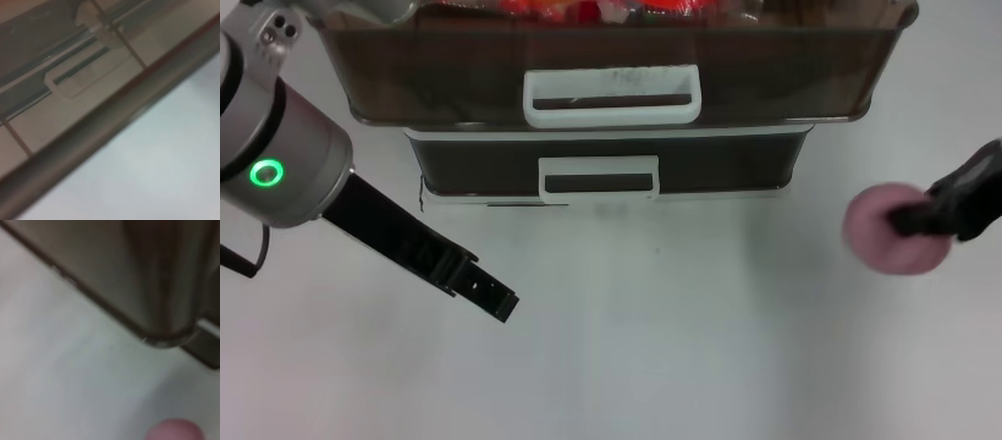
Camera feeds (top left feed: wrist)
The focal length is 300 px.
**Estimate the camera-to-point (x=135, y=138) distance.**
~36.9cm

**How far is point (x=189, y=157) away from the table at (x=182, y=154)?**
~1.0cm

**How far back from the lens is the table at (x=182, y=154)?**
~38.3cm

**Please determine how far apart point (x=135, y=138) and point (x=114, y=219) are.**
~9.9cm

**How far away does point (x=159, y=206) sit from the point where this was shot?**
~36.5cm

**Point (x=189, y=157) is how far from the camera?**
~38.5cm

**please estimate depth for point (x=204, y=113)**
~40.1cm

